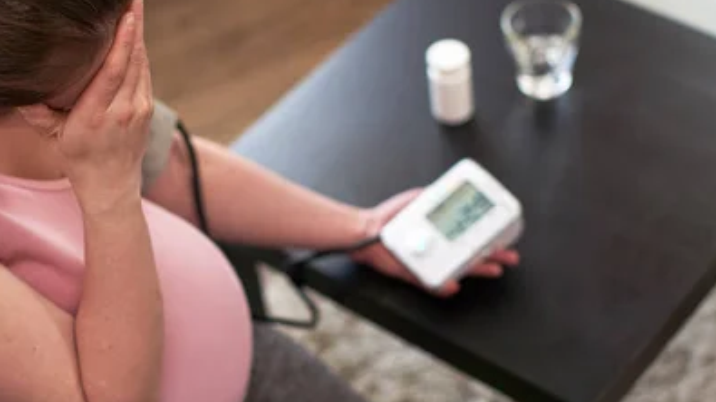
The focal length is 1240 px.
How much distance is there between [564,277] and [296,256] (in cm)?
28

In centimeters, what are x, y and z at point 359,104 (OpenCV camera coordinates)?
(0, -12, 147)

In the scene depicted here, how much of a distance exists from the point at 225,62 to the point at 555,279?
1118 mm

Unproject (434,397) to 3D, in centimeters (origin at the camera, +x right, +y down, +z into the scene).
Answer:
(10, 26, 167)

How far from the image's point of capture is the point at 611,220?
1.30 meters

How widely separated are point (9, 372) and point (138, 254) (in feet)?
0.41

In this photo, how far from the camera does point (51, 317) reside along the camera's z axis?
92 centimetres

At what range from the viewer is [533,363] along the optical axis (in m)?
1.17

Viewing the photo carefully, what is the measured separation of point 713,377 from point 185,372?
0.85 m

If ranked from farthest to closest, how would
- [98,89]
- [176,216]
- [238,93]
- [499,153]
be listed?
[238,93] > [499,153] > [176,216] > [98,89]

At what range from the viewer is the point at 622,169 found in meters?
1.34

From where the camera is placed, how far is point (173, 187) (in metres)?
1.22

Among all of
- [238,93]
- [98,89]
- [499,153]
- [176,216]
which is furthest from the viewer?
[238,93]

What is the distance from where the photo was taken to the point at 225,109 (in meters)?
2.13

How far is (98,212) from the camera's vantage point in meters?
0.89

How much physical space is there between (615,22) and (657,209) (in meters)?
0.31

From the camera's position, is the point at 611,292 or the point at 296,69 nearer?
the point at 611,292

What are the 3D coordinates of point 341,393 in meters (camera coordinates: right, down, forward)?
(-0.02, 0.19, 1.23)

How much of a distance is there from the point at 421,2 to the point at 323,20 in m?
0.71

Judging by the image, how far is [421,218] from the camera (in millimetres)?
1252

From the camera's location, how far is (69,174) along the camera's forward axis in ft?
2.90

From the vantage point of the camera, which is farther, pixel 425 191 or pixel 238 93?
pixel 238 93

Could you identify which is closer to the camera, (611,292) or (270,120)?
(611,292)
